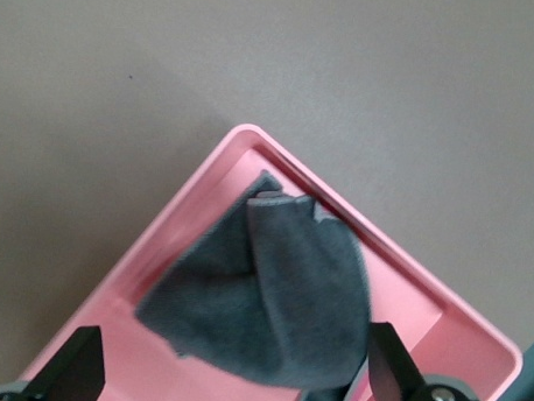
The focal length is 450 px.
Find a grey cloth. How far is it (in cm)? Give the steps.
Position in the image: (262, 301)
Edge pixels: (201, 239), (359, 369)
Span in pixels = √((359 - 201)² + (369 - 239)²) = 205 px
Real span ≈ 16.8 cm
Distance = focal length · real span / span in pixels = 450 · 16.8 / 205 = 36.9 cm
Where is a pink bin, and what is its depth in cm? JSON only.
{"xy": [160, 398], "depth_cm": 39.0}
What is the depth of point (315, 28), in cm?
38.1
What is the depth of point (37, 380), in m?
0.116
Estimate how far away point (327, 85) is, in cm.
38.2
